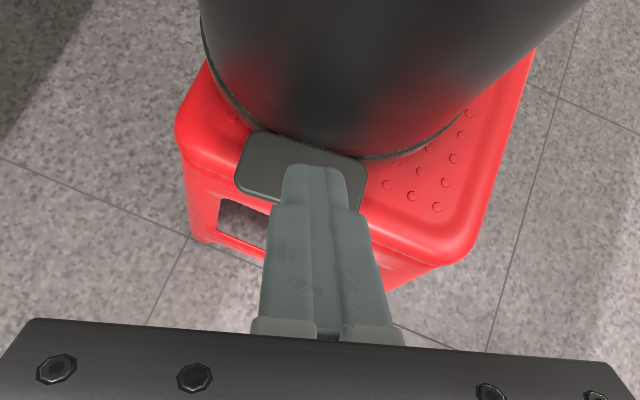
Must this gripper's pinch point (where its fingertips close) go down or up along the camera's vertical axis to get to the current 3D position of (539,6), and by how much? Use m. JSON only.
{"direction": "up", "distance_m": 0.076}

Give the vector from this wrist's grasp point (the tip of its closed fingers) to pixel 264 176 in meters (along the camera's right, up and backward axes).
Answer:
(-0.036, 0.017, -0.149)

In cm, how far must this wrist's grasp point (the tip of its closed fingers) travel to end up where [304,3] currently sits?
8.4

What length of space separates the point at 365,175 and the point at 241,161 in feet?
0.300

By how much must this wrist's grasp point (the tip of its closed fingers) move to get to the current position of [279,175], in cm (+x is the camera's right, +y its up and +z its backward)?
(-2.6, 1.8, -15.1)

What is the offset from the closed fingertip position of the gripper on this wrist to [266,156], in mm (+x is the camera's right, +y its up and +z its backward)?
(-35, 31, -153)

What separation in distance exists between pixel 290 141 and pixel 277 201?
4.6cm

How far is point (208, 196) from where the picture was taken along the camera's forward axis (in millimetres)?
451

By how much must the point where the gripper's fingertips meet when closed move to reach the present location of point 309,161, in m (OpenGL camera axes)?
(-0.004, 0.028, -0.156)

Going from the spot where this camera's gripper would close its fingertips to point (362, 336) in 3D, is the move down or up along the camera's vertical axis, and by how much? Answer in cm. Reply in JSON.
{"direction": "down", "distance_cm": 2.6}

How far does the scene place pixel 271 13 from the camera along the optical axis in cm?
19.4

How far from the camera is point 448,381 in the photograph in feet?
0.210

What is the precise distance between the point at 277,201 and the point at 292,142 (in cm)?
4.6

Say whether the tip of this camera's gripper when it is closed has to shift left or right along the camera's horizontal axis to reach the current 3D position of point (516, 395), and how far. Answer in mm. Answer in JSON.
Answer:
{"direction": "right", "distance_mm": 33}

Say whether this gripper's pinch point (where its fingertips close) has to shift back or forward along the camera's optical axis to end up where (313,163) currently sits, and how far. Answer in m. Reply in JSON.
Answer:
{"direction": "forward", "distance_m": 0.156}

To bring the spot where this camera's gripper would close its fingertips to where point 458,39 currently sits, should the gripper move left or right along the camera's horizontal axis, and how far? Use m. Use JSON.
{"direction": "right", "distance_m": 0.063}

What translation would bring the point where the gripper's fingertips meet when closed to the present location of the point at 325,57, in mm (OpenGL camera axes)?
(6, 69, -52)

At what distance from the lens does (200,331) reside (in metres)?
0.065

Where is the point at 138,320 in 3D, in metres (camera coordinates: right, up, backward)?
(-0.315, -0.209, -0.730)

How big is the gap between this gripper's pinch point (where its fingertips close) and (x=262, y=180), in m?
0.154
